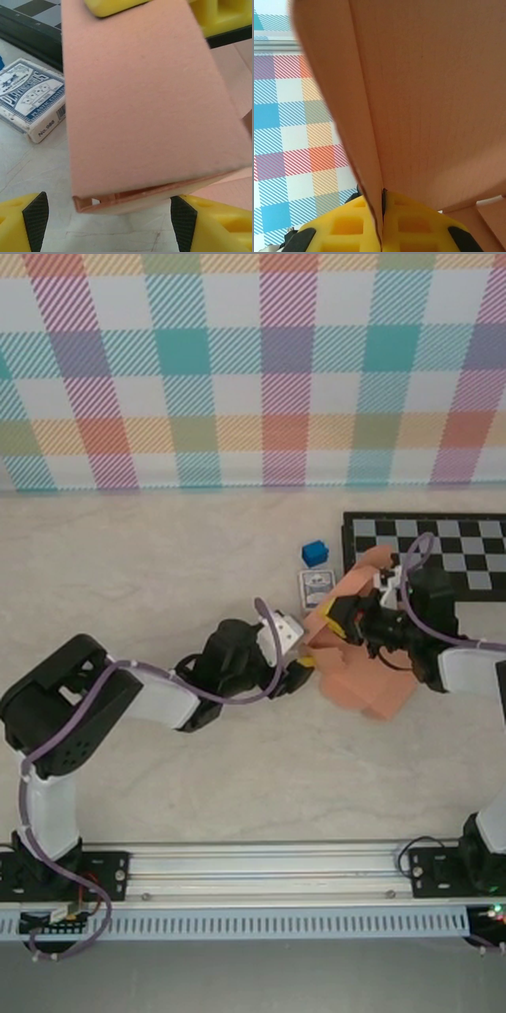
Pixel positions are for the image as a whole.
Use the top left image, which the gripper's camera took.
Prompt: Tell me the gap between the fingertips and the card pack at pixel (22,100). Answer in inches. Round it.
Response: 5in

